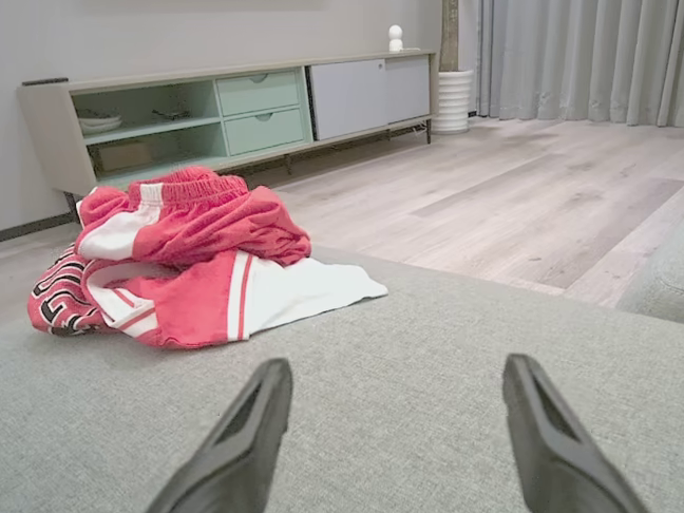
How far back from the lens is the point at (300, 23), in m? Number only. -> 2.798
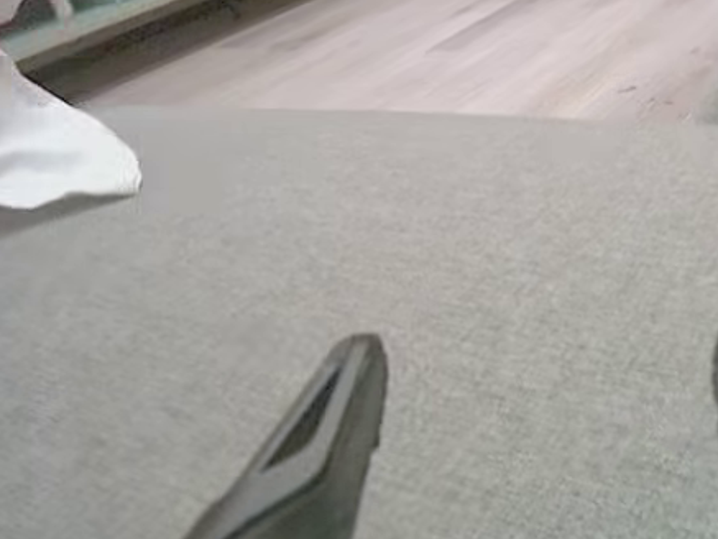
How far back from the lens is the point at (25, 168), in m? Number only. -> 0.382
